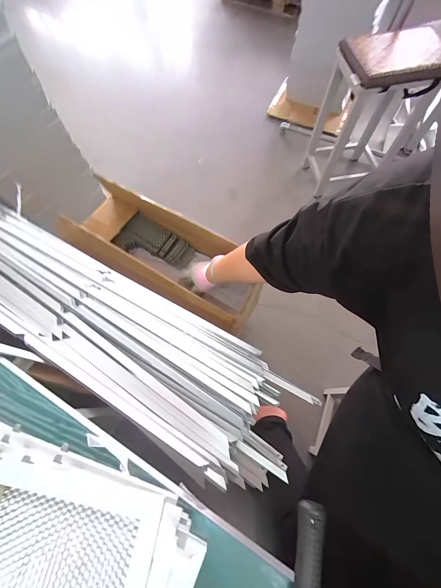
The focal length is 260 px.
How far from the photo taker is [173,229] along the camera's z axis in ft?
2.677

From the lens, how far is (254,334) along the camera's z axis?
3.307 ft

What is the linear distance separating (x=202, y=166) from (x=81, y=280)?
1.143 meters

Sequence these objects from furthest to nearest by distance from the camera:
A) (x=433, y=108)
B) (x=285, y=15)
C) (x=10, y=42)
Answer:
(x=285, y=15) → (x=433, y=108) → (x=10, y=42)

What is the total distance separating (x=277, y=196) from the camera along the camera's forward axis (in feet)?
4.663

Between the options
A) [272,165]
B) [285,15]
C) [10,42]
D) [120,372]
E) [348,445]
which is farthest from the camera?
[285,15]

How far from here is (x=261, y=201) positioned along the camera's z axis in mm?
1434

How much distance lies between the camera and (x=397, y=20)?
156.4cm

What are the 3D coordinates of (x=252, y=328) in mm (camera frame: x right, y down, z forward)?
(122, 133, 1009)

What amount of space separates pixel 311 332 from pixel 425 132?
3.661 feet

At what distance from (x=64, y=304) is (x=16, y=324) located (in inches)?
2.80

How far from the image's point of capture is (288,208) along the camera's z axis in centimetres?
142.8

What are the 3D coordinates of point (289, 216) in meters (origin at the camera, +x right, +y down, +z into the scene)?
(0.379, -0.425, 1.445)

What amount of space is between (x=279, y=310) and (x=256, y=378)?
61.6 cm

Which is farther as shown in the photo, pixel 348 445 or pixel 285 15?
pixel 285 15

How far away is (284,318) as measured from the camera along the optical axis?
1020 mm

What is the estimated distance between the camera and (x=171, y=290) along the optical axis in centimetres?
66.8

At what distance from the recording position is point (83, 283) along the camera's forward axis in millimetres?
466

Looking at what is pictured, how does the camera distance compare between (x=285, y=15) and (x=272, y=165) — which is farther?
(x=285, y=15)

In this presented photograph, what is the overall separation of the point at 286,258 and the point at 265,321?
66.8 cm

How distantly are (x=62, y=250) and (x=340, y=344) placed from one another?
37.15 inches

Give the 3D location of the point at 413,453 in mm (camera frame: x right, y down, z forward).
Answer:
(302, 250, 412)

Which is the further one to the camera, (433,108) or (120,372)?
(433,108)
